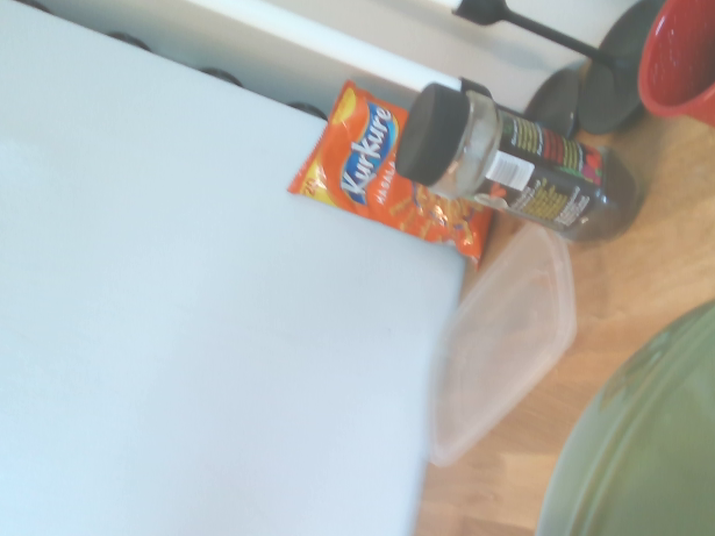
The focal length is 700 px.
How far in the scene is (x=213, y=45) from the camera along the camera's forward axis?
0.730 m

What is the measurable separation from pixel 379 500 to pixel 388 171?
304mm

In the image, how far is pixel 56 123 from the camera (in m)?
0.662

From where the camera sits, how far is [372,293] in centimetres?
70.8

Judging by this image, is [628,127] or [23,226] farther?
[23,226]

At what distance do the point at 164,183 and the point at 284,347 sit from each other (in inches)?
7.63

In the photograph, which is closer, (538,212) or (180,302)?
(538,212)

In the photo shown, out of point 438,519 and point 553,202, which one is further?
point 438,519

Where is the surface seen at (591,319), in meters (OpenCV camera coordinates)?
(0.152, 0.033, 0.458)

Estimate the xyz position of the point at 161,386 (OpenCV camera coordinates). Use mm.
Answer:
(-171, 103, 621)

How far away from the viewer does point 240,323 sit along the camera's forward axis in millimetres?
658

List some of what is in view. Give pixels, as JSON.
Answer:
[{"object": "orange snack bag", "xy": [392, 178]}]

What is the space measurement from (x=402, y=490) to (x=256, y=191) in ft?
1.048

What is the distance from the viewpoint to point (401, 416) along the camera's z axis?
67.9 centimetres

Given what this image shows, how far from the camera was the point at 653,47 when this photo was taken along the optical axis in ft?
1.117

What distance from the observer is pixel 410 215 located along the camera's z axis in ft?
2.225

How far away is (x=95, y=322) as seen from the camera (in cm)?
62.1

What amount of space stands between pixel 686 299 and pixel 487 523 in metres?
0.223
